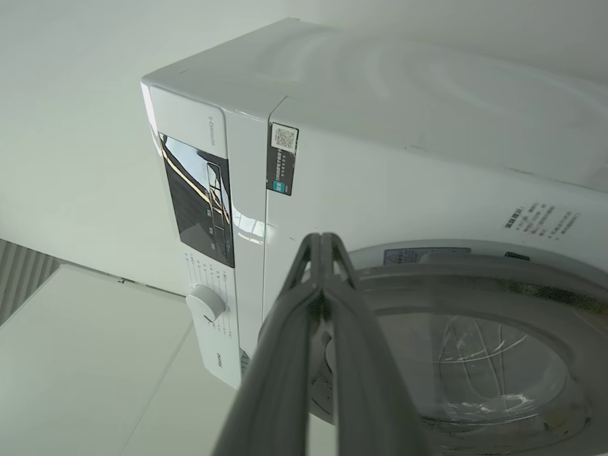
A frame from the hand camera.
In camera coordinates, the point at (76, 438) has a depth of 1.065 m.
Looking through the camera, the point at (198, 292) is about 0.459 m away.
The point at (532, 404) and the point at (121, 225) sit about 1.440 m from each other.
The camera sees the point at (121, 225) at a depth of 1.325 m.
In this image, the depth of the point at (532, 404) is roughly 0.435 m.
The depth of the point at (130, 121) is 1.002 m.
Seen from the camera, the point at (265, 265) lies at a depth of 0.375 m.
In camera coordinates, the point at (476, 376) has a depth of 0.488 m.
